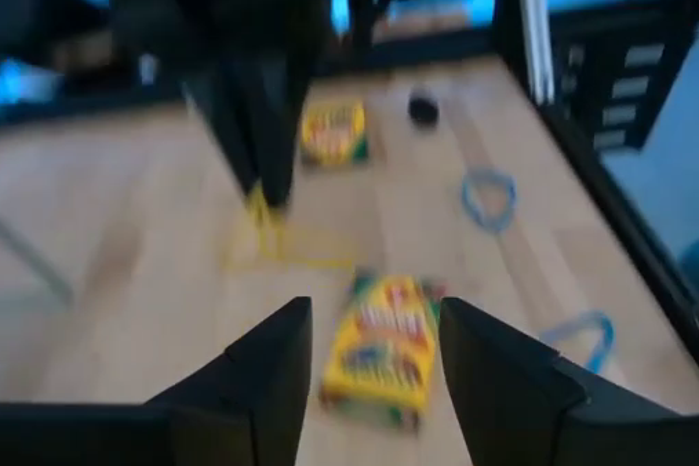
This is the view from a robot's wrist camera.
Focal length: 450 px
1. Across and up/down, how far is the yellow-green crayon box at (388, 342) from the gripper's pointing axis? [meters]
Shift 0.028 m right and 0.123 m down.
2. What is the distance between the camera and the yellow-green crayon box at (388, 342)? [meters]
0.320 m from the camera.
